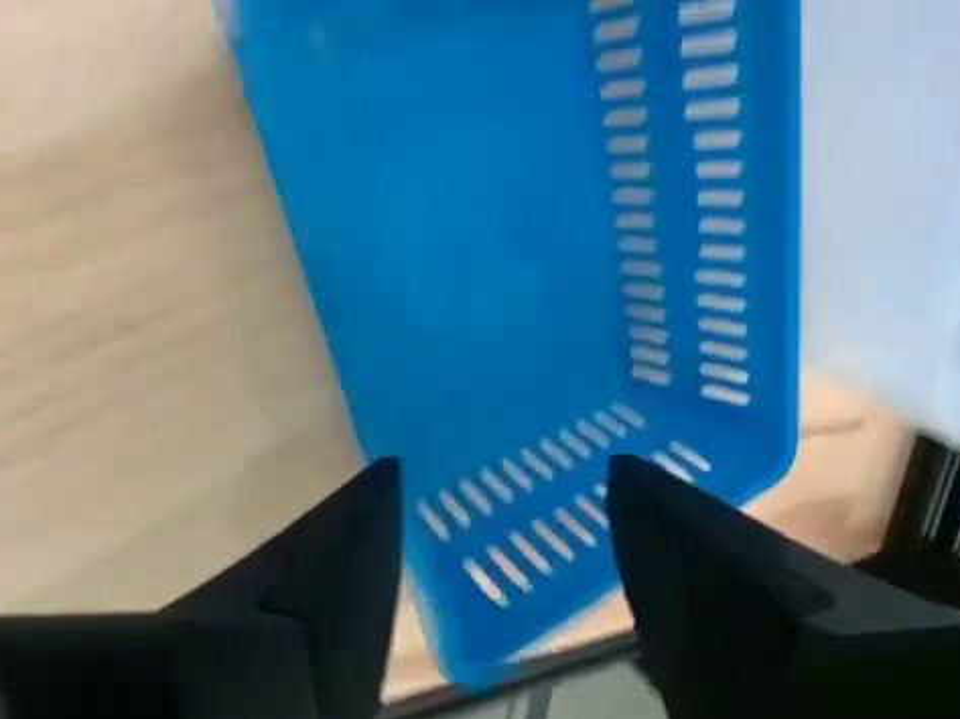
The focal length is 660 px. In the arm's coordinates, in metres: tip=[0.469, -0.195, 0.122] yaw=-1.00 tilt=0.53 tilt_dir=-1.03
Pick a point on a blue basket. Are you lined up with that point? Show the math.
Blue basket: pixel (534, 149)
Spot straight below the gripper: (341, 361)
Gap right in the image ≈ 0.056 m
Gap up in the image ≈ 0.051 m
Image right, in the arm's axes = (cos(yaw), sin(yaw)) = (cos(-1.00), sin(-1.00)) = (0.540, -0.841)
Image up, in the arm's axes = (-sin(yaw), cos(yaw)) = (0.841, 0.540)
Move = gap right × image right + gap up × image up = 0.056 × (0.540, -0.841) + 0.051 × (0.841, 0.540) = (0.073, -0.020) m
New position = tip + move = (0.469, -0.195) + (0.073, -0.020) = (0.542, -0.215) m
Distance to move = √(0.073² + (-0.020)²) = 0.076 m
Lined up (within 0.02 m)? 0.076 ≥ 0.02, so no
